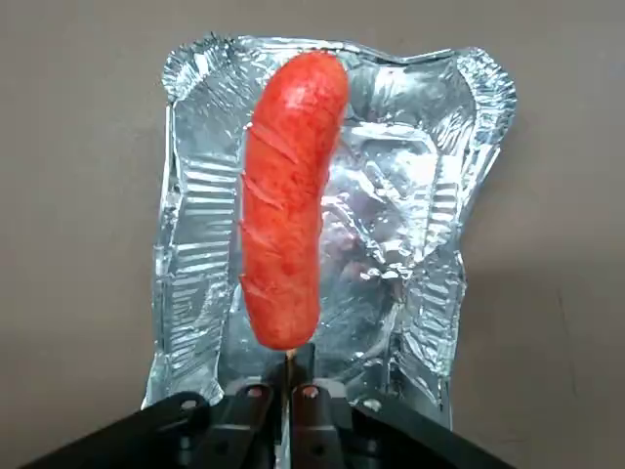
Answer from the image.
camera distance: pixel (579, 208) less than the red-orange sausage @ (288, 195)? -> no
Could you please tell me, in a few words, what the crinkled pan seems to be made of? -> Thin aluminum foil
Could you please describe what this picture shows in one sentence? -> A black gripper holds a red-orange sausage on a thin stick above a crinkled foil pan resting on a plain brownish surface.
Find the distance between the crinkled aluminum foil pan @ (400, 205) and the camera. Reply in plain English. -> 7.5 inches or so.
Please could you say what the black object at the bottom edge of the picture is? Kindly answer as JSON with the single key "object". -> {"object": "gripper"}
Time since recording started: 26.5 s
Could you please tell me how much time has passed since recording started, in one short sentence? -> 26.5 seconds have passed since recording started.
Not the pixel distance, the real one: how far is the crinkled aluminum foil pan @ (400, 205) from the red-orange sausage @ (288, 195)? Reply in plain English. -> Around 4.0 inches.
